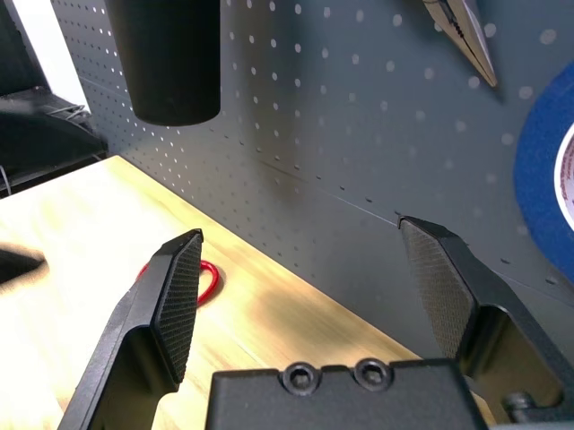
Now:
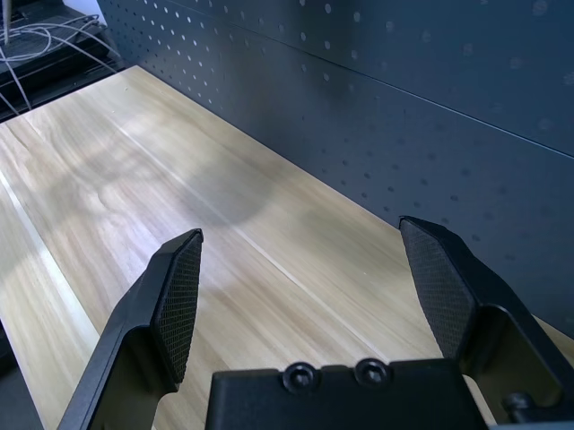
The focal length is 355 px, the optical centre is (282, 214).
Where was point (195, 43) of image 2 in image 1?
[171, 144]
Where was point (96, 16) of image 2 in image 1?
[82, 106]
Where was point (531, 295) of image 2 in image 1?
hidden
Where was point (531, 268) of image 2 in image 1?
hidden
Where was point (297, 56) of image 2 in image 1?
[255, 164]
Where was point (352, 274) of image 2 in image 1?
[304, 348]
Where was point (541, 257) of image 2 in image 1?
hidden
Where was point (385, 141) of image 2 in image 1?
[326, 233]
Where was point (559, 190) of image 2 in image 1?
hidden
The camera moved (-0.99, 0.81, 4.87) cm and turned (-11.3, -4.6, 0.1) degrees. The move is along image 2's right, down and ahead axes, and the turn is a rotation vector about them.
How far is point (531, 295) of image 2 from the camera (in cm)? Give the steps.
In image 1: hidden, so can't triangulate
Estimated depth ≈ 23.0 cm
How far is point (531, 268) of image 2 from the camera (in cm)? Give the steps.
In image 1: hidden, so can't triangulate
Estimated depth ≈ 21.9 cm
